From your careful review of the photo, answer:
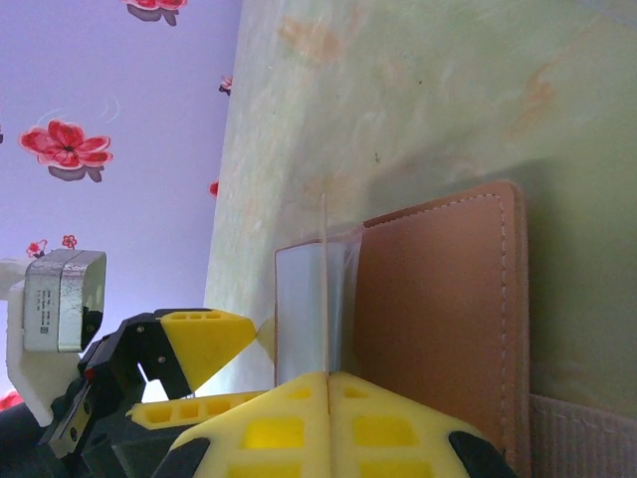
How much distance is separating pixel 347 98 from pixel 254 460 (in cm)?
15.3

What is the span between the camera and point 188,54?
2.064 ft

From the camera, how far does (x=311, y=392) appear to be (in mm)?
80

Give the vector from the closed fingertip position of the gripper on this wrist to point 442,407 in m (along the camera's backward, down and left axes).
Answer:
(0.005, 0.002, -0.026)

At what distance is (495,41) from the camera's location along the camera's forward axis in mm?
95

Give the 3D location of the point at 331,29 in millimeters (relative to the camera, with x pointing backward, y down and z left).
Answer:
(-203, -111, -6)

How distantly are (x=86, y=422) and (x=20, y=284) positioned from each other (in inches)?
2.78

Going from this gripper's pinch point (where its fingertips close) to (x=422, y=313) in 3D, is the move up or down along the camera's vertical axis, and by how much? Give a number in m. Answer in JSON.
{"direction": "up", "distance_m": 0.018}

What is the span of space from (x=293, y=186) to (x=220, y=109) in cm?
48.7

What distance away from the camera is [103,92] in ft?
1.932

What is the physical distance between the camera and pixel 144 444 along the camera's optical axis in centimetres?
14.3

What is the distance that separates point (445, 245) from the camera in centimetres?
9.2

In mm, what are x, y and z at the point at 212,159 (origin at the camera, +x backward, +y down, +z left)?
(-661, -136, 186)

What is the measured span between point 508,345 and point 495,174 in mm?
39

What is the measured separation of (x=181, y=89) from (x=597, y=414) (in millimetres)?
688

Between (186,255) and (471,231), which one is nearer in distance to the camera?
(471,231)

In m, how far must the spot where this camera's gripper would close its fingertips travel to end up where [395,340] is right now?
0.025

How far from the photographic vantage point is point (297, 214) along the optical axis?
221 mm

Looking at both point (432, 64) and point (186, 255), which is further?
point (186, 255)

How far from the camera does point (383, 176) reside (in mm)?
137

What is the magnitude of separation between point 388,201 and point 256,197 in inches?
8.21

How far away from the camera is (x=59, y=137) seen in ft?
1.880

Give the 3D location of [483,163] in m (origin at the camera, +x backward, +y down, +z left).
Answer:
(-0.094, -0.018, -0.039)

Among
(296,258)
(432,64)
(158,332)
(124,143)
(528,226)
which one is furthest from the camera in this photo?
(124,143)

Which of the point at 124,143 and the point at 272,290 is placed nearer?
the point at 272,290

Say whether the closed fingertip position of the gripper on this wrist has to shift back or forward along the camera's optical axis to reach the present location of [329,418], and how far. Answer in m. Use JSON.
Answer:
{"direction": "back", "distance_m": 0.024}

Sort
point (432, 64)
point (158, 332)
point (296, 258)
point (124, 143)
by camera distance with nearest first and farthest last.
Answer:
point (432, 64), point (296, 258), point (158, 332), point (124, 143)
